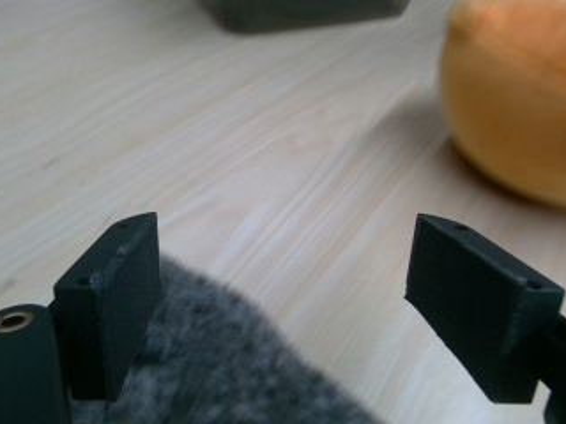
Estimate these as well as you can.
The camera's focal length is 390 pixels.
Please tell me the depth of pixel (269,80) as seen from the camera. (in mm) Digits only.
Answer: 288
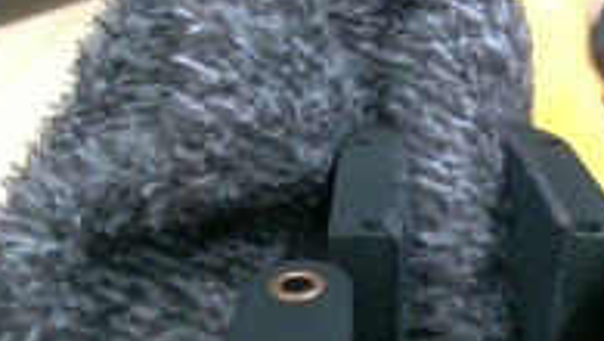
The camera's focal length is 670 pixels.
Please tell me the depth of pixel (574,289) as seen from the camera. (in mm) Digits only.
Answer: 73
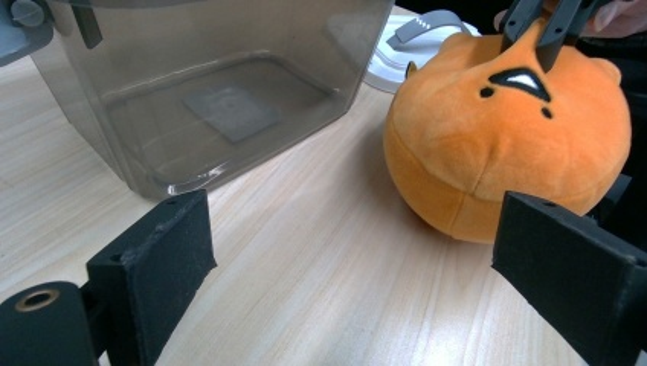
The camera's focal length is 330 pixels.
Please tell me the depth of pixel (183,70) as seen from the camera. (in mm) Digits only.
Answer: 143
